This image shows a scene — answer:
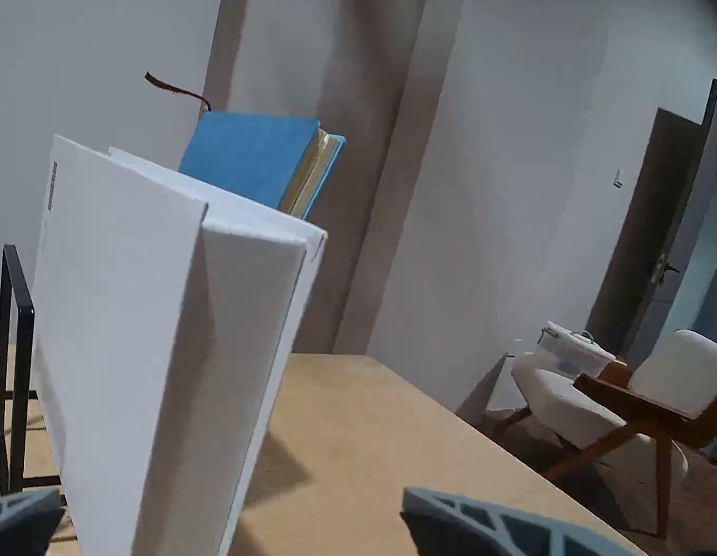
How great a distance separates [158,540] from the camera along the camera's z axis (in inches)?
6.16

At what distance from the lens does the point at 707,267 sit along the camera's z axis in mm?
5010

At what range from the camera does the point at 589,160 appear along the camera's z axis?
2.77 meters

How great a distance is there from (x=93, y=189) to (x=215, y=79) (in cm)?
140.9

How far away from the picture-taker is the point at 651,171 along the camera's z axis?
124.48 inches

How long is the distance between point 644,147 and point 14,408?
3.49 m

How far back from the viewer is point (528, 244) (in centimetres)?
227.4

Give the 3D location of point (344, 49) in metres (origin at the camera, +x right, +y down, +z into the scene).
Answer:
(-0.034, -0.737, 1.718)

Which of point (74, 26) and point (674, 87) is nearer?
point (74, 26)

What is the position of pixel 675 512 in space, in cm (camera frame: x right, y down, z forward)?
(149.2, 102.9, 229.5)

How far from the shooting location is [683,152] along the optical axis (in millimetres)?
3284

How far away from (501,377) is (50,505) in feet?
9.05

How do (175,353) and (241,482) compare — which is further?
(241,482)

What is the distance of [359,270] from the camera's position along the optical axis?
1.97 m

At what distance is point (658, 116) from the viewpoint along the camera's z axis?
10.158ft

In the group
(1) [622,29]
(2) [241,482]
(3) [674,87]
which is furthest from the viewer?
(3) [674,87]

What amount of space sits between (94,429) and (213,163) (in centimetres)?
17.6

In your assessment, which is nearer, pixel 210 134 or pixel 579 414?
pixel 210 134

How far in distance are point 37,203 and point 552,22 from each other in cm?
187.1

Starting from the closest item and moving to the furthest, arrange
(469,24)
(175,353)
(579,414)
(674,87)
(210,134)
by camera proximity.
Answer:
1. (175,353)
2. (210,134)
3. (469,24)
4. (579,414)
5. (674,87)

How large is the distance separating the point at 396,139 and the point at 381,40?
0.33 m

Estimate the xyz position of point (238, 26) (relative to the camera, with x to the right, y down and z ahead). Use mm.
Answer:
(-328, -734, 1485)

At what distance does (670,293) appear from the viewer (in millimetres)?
3241
